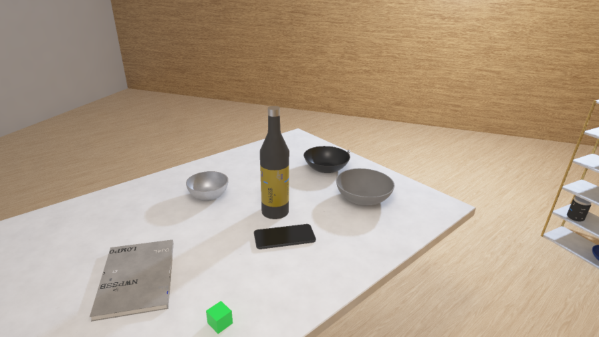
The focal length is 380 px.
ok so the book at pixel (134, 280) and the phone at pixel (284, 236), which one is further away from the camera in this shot the phone
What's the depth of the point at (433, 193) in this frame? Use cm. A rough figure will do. about 116 cm
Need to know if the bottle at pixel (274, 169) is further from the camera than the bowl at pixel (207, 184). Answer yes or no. no
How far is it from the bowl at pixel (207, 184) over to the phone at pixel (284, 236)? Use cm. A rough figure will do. about 34 cm
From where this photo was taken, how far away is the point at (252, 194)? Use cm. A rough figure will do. about 113 cm
